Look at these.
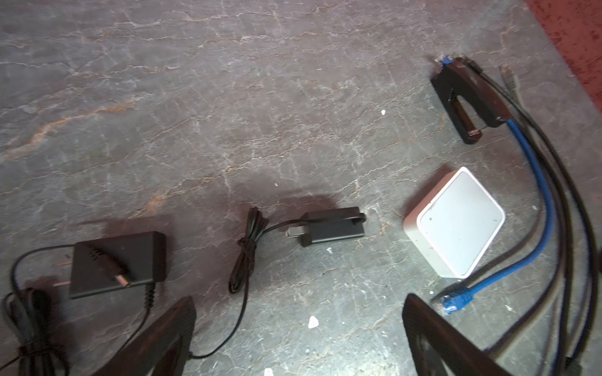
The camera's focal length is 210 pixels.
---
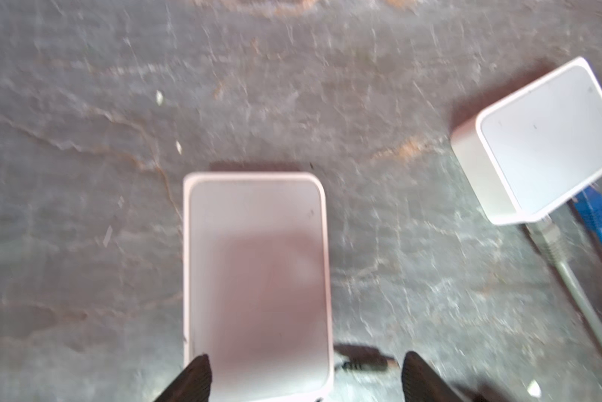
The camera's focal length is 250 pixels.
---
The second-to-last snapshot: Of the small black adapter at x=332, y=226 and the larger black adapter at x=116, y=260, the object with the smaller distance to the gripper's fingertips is the small black adapter.
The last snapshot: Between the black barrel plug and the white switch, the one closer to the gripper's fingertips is the white switch.
